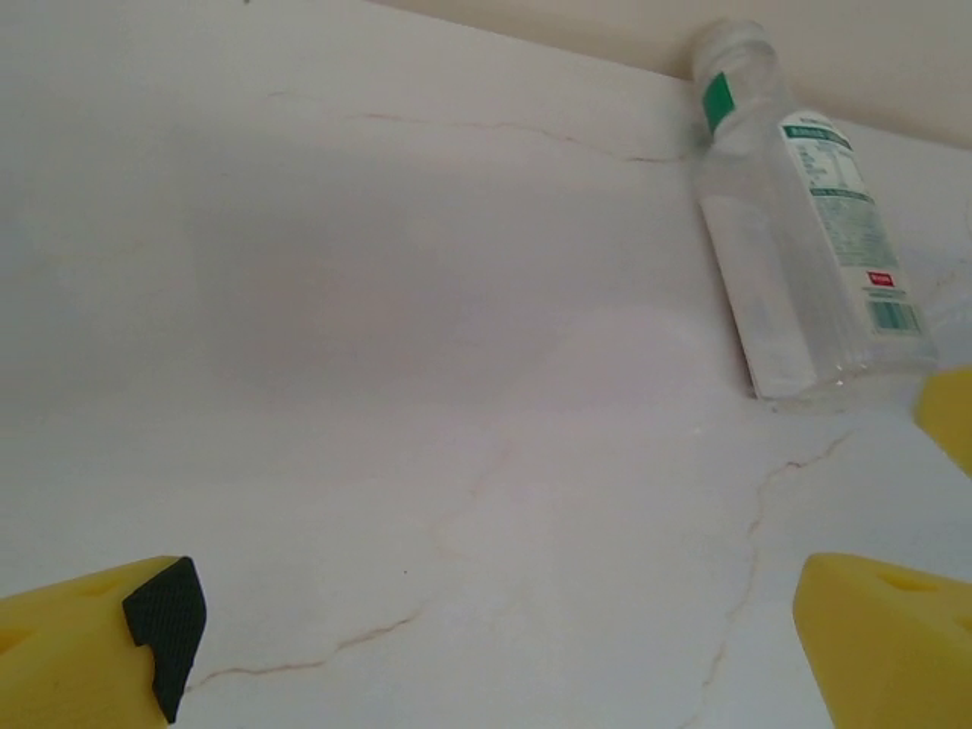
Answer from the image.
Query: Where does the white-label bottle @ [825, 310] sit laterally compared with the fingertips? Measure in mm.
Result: right: 132 mm
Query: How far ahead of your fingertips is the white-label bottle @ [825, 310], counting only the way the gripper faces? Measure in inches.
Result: roughly 6.1 in
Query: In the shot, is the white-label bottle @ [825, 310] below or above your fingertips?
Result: above
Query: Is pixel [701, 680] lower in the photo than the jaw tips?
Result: yes
